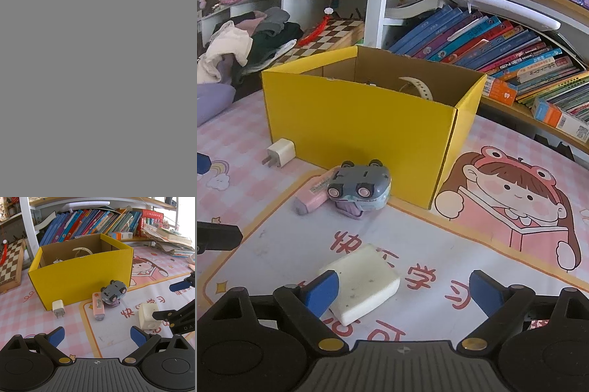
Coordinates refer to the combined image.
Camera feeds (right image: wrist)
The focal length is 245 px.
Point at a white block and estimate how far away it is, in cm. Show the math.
Pixel: (362, 285)
Edges: (344, 257), (375, 309)
Size in the image = √((375 − 344)² + (309 − 257)²) = 61 px
Physical size ≈ 4.5 cm
Distance = focal length × physical size ÷ size in the image = 245 × 4.5 ÷ 61 = 18.1 cm
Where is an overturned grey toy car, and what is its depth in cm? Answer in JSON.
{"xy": [360, 191], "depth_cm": 21.1}
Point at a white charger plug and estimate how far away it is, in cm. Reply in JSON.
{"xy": [279, 153], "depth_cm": 26.9}
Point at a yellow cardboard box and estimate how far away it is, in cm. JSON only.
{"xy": [377, 112], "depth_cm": 20.7}
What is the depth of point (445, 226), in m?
0.254
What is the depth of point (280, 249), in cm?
20.8
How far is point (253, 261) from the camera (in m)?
0.194
